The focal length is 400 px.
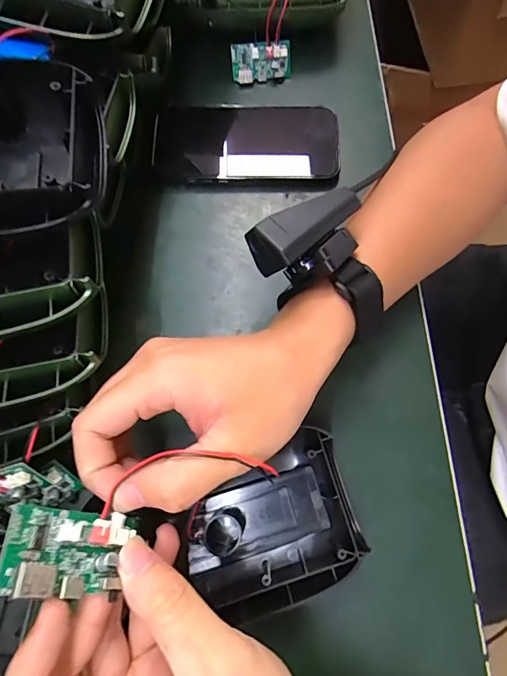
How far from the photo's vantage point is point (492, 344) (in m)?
0.49

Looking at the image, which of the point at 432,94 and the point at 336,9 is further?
the point at 432,94

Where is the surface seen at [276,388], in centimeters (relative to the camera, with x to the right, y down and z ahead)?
(1.2, 2.5, 20.6)

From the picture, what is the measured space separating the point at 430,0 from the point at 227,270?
52.0 cm

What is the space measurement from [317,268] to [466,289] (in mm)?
315

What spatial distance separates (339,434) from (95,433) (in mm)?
166

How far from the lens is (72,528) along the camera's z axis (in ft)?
0.57

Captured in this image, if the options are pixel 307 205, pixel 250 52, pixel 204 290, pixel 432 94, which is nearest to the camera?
pixel 307 205

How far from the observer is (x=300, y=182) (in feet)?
1.12

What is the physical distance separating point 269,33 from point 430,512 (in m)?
0.42

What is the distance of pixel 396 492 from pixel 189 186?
0.950 ft

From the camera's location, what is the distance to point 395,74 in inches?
24.02

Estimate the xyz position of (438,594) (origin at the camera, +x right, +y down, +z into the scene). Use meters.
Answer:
(0.117, 0.161, 0.260)

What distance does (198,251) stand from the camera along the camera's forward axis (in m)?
0.33

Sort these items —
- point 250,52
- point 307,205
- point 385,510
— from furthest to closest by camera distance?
point 250,52 → point 385,510 → point 307,205

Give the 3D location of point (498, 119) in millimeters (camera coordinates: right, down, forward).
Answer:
(175, -156, 275)

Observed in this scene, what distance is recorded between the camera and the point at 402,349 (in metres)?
0.30

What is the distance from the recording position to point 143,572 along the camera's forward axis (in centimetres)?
17.7

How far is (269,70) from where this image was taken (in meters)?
0.37

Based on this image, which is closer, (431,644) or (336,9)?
(431,644)

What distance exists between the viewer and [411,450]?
28.5cm

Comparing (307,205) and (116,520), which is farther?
(307,205)

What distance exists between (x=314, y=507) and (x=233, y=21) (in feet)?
1.36
